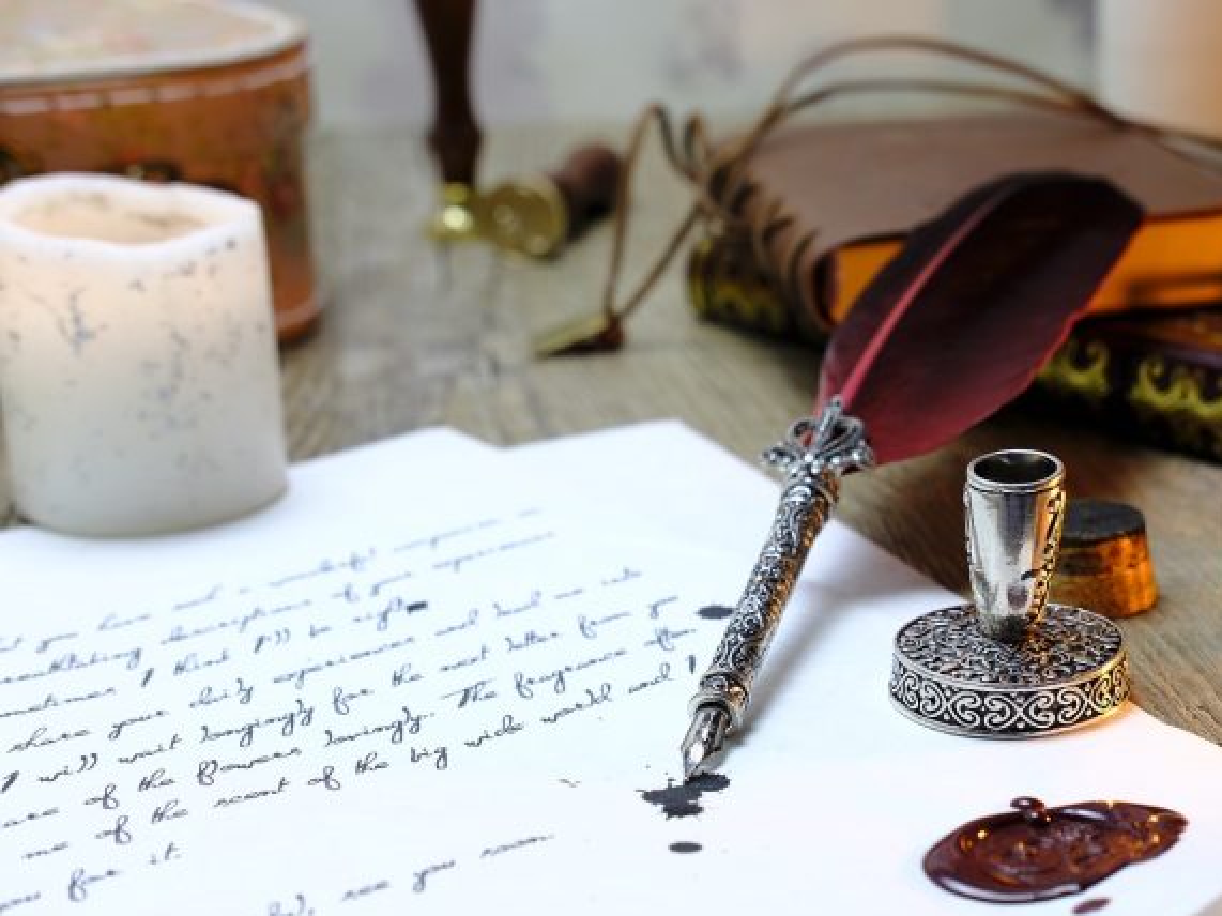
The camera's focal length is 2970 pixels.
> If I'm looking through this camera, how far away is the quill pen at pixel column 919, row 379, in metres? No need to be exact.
Roughly 0.69 m.
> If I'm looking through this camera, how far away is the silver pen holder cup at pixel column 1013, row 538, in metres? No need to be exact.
Roughly 0.57 m.
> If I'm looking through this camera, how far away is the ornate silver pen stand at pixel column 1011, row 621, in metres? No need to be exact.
Roughly 0.58 m.
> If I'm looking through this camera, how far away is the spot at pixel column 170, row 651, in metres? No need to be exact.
Roughly 0.64 m.
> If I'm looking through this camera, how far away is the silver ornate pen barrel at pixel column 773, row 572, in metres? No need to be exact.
Roughly 0.62 m.
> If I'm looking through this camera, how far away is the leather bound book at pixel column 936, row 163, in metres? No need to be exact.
Roughly 0.83 m.
